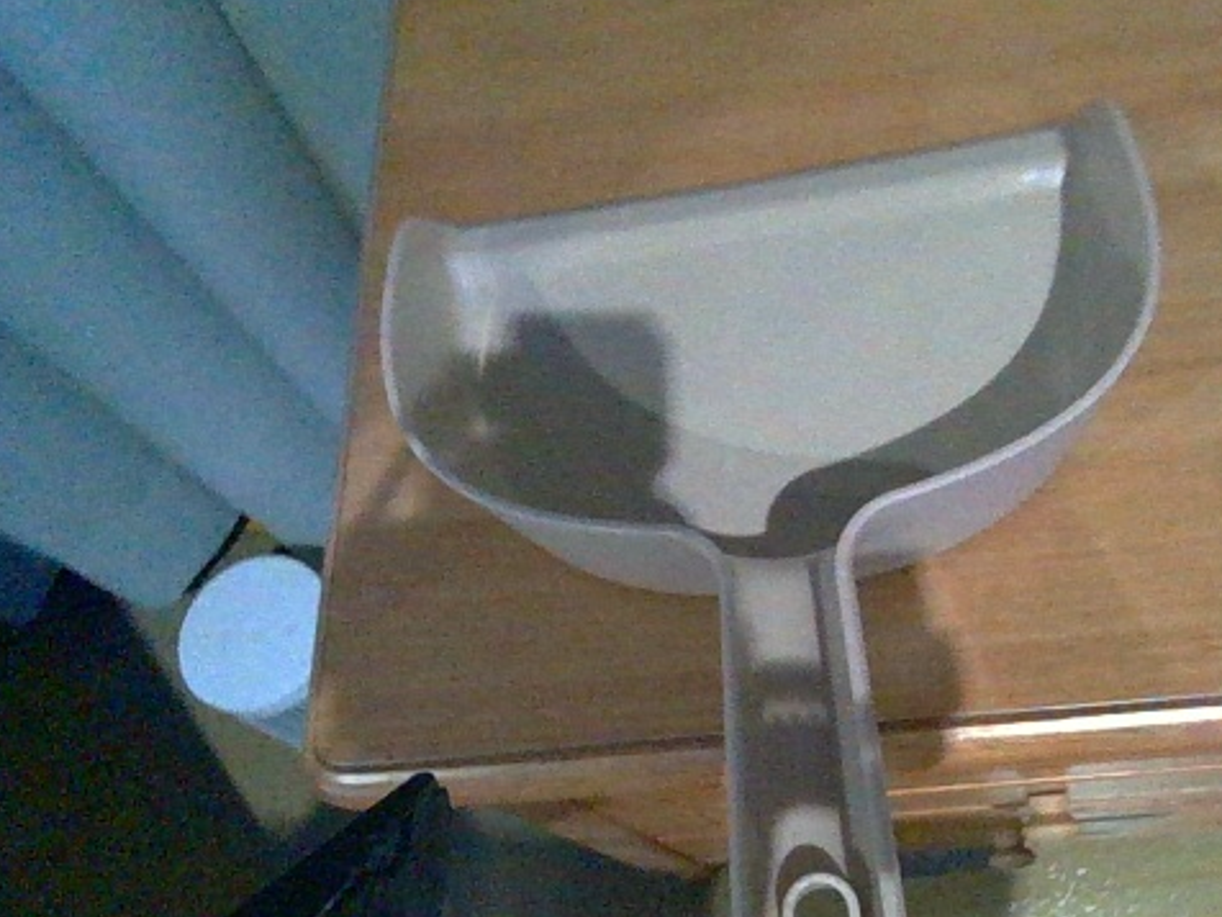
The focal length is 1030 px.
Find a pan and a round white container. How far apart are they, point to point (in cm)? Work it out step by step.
Pan: pixel (768, 360), depth: about 32.9 cm
Round white container: pixel (258, 648), depth: about 67.2 cm
Offset in the image plane: about 35.2 cm
Depth offset = 67.2 - 32.9 = 34.3 cm
Total distance = sqrt(offset in the image plane^2 + depth offset^2) = sqrt(35.2^2 + 34.3^2) = 49.1 cm
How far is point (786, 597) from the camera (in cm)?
23.0
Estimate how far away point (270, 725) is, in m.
0.690
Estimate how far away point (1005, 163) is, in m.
0.337
